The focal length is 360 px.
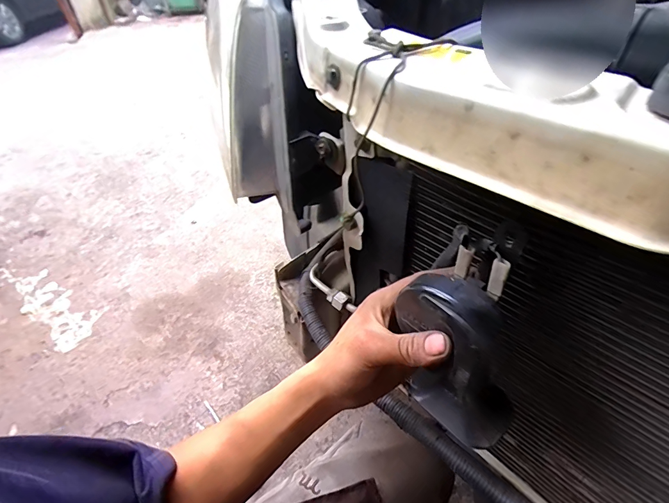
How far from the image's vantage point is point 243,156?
367 millimetres

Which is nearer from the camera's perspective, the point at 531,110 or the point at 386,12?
the point at 531,110

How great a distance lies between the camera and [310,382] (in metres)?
0.291

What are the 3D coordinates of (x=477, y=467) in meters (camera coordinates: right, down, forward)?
(0.119, 0.181, 0.300)

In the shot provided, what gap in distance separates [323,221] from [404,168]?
19.25 inches

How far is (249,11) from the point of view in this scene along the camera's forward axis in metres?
0.359

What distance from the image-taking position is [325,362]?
0.284m

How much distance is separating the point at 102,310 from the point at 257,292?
50.7 cm

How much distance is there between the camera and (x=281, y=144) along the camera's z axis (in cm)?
35.4

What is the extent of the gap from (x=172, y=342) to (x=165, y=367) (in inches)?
3.45

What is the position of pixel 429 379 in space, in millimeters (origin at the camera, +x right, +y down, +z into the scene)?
(72, 98, 275)

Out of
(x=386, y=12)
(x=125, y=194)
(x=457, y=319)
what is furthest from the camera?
(x=125, y=194)

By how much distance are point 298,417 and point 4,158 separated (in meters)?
2.683

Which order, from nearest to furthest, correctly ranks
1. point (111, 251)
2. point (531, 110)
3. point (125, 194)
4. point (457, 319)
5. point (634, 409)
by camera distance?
point (531, 110)
point (457, 319)
point (634, 409)
point (111, 251)
point (125, 194)

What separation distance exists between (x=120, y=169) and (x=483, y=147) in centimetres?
234.5

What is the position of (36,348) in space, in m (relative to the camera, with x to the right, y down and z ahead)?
(-0.877, 0.286, 1.055)

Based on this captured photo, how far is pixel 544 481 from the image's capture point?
43.9 cm

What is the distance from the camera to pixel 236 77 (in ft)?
1.165

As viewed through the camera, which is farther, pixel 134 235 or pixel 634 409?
pixel 134 235

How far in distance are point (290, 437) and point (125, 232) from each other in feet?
4.974

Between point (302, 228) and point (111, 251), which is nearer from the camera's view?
point (302, 228)

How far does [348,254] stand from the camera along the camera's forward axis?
0.435 m

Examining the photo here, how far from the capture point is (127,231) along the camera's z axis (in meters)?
1.551
